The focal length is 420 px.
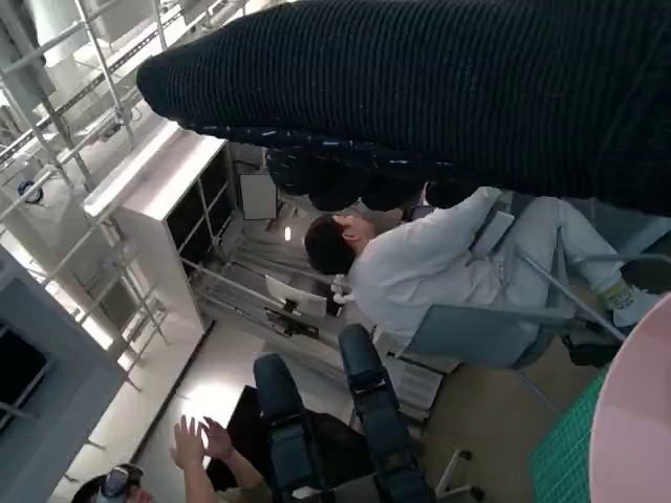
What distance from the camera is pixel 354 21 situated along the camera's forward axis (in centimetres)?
6.9

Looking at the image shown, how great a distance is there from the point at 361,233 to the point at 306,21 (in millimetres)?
1101

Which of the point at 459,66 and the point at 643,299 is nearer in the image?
the point at 459,66

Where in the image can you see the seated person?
[419,267]

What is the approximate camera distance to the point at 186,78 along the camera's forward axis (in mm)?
81

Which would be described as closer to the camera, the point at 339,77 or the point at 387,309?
the point at 339,77

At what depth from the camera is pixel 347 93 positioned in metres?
0.069

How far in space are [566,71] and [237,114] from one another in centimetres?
5.5

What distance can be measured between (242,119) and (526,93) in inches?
1.94

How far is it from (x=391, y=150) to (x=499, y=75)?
0.065ft

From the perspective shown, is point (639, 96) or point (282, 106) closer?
point (639, 96)

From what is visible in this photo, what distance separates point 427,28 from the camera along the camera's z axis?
0.213ft

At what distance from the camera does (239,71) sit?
7.6 centimetres

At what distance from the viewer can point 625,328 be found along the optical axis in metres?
1.100

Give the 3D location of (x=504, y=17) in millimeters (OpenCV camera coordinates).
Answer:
(25, -34, 61)

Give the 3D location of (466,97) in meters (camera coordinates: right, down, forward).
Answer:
(0.020, -0.023, 0.064)

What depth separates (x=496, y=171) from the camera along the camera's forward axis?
67 mm

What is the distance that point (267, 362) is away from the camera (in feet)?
0.510
